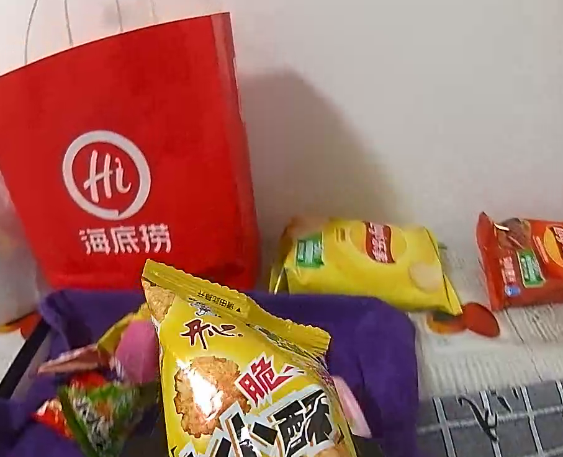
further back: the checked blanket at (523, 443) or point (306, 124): point (306, 124)
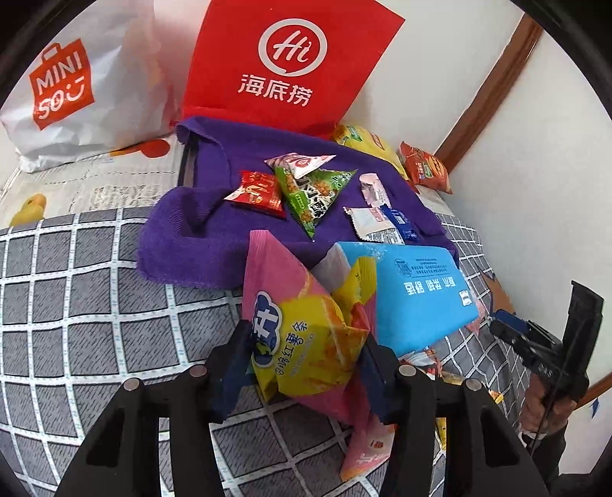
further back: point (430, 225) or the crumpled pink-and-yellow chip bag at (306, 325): point (430, 225)
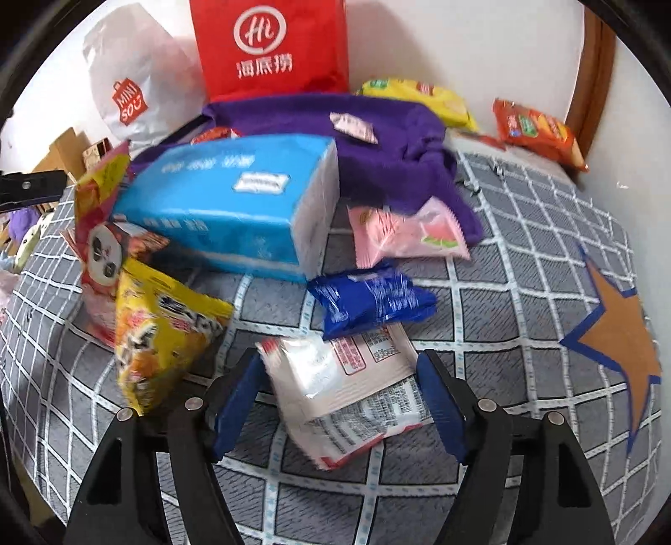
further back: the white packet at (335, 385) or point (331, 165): point (331, 165)
